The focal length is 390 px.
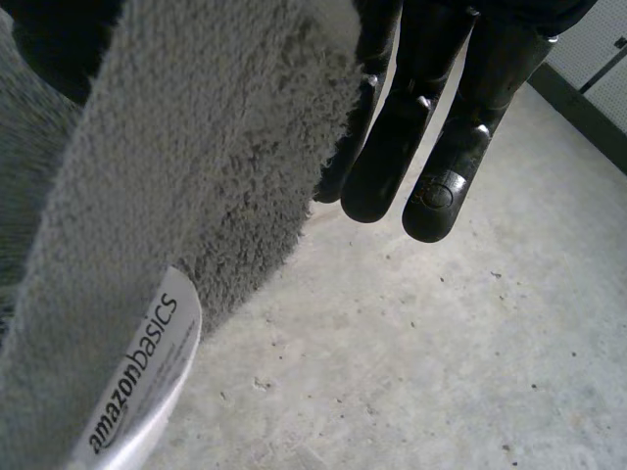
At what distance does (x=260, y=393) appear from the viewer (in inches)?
20.84

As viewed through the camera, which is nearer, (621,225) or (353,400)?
(353,400)

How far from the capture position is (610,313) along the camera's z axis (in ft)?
2.67

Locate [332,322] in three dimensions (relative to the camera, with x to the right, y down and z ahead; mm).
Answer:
(36, 144, 613)

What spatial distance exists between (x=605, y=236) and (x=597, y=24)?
2.476ft

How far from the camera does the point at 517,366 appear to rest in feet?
2.21

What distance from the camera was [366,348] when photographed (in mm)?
608

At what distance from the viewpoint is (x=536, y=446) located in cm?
60.5

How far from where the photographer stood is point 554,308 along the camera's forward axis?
2.535 ft

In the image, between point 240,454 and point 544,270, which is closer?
point 240,454

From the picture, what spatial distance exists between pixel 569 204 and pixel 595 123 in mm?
475

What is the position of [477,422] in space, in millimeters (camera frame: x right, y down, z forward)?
(262, 298, 598)

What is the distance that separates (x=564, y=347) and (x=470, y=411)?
27.1 cm

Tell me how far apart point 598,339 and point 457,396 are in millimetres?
376

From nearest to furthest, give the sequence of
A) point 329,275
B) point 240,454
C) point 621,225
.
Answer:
point 240,454, point 329,275, point 621,225

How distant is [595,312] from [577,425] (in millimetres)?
265

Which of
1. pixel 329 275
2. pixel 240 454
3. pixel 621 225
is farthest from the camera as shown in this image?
pixel 621 225

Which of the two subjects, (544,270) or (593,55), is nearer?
(544,270)

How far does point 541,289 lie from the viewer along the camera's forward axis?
31.16 inches

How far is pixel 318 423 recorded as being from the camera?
0.53 metres

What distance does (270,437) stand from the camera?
505 mm

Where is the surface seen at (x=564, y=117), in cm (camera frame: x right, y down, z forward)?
(85.5, -38.3, 128.3)

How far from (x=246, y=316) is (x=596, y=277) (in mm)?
792
